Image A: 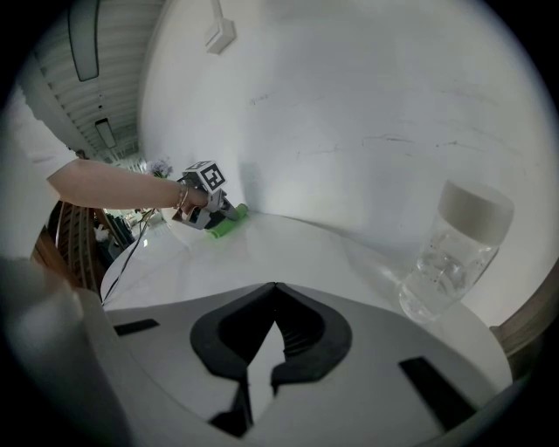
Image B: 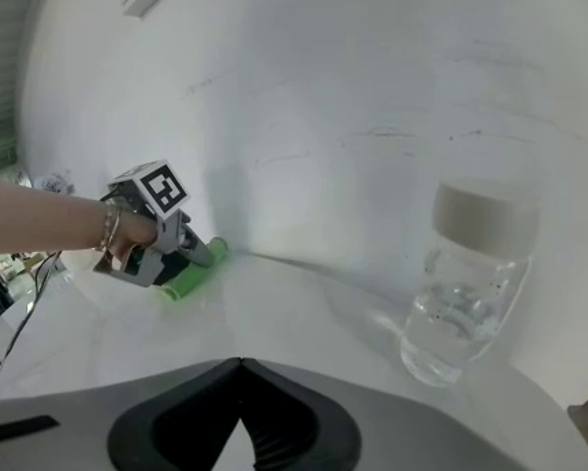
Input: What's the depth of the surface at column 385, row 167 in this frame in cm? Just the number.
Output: 25.6
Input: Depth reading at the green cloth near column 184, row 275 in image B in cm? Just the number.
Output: 28.5
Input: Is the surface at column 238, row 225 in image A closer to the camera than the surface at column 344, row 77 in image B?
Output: No.
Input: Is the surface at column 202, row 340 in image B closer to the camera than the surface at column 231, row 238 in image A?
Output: Yes.
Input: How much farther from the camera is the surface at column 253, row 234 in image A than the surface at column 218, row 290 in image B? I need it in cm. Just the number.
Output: 4.3
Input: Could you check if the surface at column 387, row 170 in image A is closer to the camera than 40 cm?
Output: Yes.
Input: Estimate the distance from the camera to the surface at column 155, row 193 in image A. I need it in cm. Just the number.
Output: 21.5
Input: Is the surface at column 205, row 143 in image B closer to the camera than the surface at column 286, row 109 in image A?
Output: No.
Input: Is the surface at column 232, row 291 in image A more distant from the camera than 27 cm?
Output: No.
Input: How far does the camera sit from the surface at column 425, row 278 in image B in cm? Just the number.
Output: 28.5
